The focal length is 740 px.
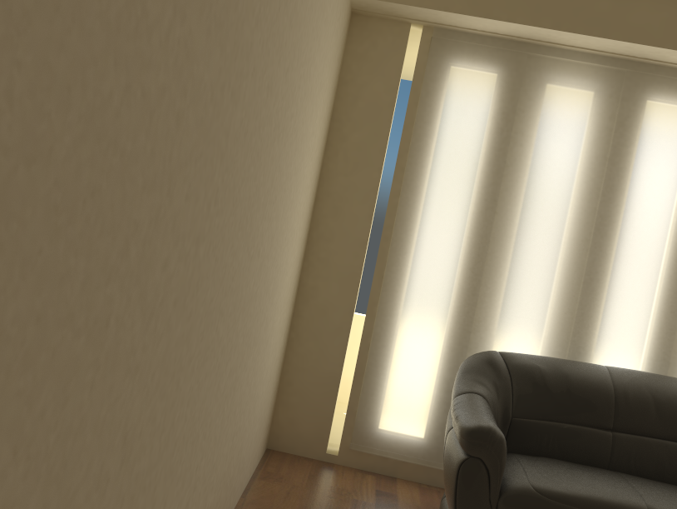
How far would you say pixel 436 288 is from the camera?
14.0ft

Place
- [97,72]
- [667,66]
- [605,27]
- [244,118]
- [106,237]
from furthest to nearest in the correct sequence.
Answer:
[667,66] > [605,27] > [244,118] > [106,237] > [97,72]

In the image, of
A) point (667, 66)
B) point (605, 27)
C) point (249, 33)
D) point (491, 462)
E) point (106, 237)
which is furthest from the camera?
point (667, 66)

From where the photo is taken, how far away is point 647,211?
13.7 feet

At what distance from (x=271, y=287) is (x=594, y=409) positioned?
182cm

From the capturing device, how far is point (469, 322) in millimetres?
4257

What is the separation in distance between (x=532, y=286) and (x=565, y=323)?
273 millimetres

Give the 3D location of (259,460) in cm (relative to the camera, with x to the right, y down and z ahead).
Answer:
(-44, 113, 408)

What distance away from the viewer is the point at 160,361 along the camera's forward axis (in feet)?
5.34

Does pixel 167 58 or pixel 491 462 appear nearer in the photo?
pixel 167 58

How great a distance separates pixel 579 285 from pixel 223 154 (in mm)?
2933

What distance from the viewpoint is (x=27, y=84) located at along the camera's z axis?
2.69 feet

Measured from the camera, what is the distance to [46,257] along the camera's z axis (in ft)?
3.14

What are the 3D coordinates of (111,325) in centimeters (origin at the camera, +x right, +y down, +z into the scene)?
(-39, 12, 126)

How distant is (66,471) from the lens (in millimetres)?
1186

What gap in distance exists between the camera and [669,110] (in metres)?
4.15

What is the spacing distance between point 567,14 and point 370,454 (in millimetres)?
2664

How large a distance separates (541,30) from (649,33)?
54 cm

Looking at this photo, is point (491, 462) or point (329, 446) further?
point (329, 446)

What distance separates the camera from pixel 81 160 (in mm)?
1003

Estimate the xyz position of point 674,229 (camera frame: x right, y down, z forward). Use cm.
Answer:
(187, -14, 417)

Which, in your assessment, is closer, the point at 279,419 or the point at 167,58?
the point at 167,58

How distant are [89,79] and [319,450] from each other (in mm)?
3655
